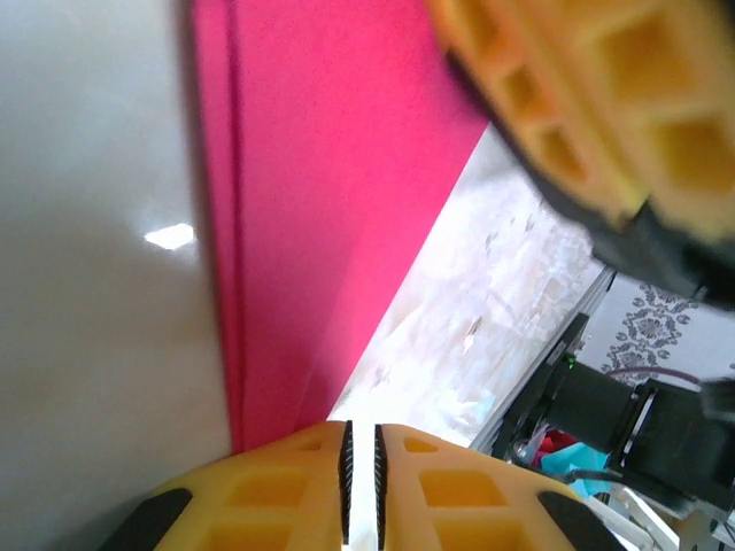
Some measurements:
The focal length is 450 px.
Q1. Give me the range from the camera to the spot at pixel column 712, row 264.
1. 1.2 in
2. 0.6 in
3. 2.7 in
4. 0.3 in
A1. 3

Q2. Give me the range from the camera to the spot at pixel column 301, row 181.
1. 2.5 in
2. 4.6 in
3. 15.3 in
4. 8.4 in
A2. 1

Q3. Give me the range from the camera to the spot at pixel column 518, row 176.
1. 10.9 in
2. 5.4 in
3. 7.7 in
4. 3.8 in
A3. 2

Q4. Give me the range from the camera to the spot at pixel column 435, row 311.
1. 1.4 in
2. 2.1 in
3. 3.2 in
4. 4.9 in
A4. 4

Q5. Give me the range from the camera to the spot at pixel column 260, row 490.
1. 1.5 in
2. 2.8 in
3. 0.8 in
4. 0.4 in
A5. 2

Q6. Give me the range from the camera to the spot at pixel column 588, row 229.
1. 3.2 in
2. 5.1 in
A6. 1

